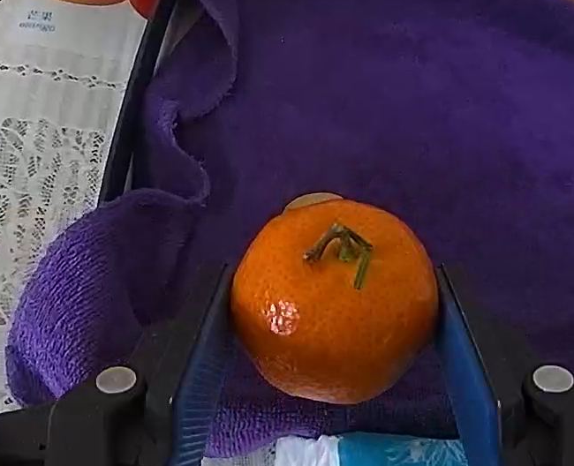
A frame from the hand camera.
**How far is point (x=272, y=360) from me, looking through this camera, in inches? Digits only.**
4.1

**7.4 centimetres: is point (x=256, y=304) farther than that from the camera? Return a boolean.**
True

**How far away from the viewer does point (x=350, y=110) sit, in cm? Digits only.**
21.5

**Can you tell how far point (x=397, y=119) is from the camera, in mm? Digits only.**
218

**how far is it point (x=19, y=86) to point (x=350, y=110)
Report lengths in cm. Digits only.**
13.3

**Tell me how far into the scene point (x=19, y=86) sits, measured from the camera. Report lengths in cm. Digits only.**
18.7

